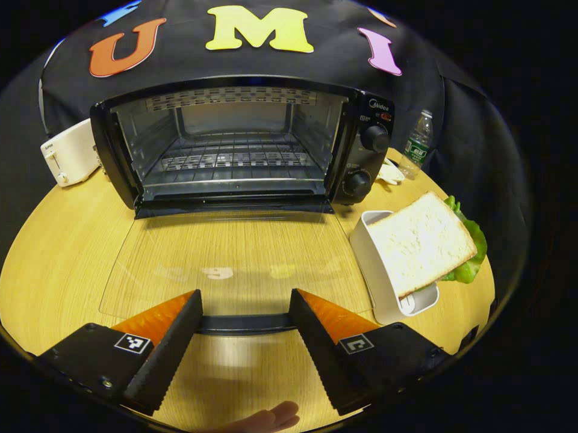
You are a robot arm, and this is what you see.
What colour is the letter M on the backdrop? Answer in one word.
Yellow
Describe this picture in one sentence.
A gripper reaches over a round wooden table toward a black toaster oven with its glass door down, with a sandwich in a white holder on the right and colourful letters on a dark cloth behind.
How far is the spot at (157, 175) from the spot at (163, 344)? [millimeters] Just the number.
237
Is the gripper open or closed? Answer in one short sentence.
The gripper is open.
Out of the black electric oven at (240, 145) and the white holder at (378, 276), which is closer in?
white holder
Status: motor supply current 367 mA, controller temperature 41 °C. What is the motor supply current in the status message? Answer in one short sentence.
The motor supply current is 367 mA.
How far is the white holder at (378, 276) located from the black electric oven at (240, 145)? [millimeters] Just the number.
315
